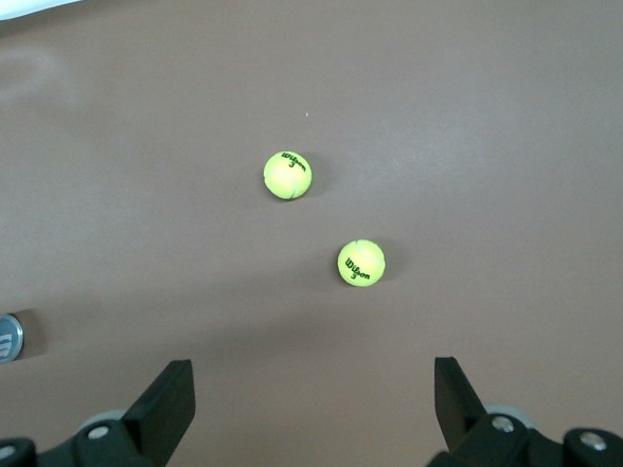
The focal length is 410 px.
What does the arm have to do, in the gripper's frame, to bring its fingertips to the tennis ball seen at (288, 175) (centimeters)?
Left by 5.8 centimetres / up by 7.0 centimetres / forward by 41.6 centimetres

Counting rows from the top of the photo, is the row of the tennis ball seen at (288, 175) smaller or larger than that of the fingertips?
Smaller

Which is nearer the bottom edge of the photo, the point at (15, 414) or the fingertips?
The point at (15, 414)

